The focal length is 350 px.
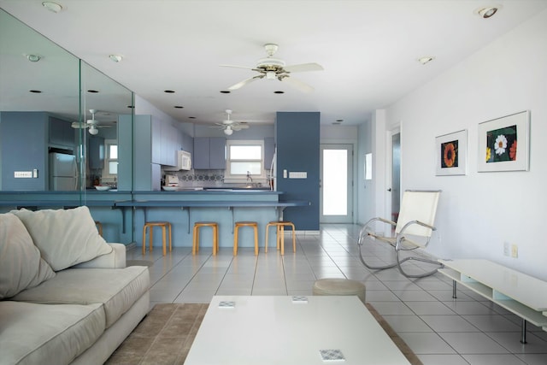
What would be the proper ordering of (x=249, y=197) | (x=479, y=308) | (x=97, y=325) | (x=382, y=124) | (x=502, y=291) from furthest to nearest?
1. (x=382, y=124)
2. (x=249, y=197)
3. (x=479, y=308)
4. (x=502, y=291)
5. (x=97, y=325)

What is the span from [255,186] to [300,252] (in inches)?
151

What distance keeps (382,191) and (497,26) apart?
13.0 feet

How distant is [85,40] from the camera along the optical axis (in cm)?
357

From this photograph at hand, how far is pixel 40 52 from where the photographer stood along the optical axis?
3566 millimetres

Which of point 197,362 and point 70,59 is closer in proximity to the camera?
point 197,362

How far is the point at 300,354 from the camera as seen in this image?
1.46 metres

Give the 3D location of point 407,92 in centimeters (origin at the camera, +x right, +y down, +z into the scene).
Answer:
(216, -145, 562)

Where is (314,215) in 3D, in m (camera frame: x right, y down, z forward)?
(0.83, 0.68, 7.10)

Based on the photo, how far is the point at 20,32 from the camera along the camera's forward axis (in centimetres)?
317

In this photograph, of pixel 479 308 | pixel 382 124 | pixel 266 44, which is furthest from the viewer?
pixel 382 124

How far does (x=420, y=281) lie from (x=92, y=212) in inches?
178

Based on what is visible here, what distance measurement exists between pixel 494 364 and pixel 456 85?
3.27 metres

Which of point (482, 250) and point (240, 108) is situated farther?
point (240, 108)

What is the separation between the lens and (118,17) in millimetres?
3066

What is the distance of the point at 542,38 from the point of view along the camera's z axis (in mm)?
2939

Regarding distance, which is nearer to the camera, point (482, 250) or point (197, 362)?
point (197, 362)

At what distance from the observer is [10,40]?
3.08 metres

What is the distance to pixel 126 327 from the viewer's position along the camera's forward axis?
2.27 m

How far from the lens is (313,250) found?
5.49 m

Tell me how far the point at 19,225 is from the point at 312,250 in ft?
13.0

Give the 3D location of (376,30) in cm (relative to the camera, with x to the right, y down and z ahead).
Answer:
(98, -144, 330)

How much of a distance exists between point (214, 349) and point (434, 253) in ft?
13.7
